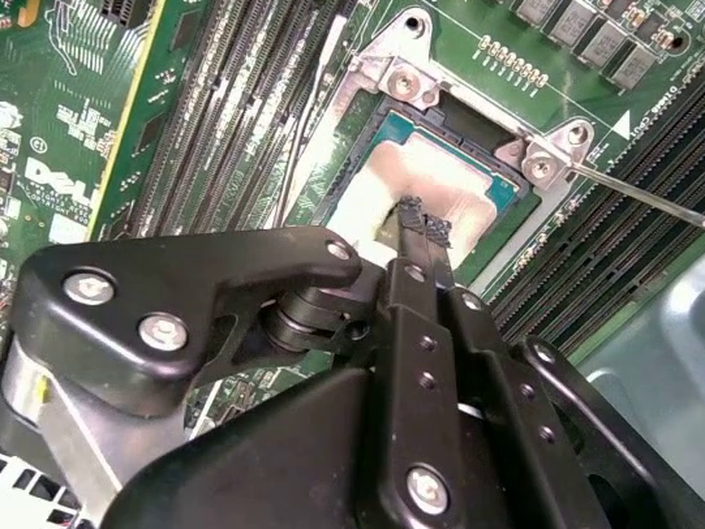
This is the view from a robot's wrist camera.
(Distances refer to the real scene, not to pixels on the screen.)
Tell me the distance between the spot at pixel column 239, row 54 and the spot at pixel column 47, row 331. 10.0 cm
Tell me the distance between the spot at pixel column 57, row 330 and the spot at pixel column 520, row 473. 6.7 cm
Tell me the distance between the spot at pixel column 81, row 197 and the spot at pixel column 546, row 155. 14.7 cm
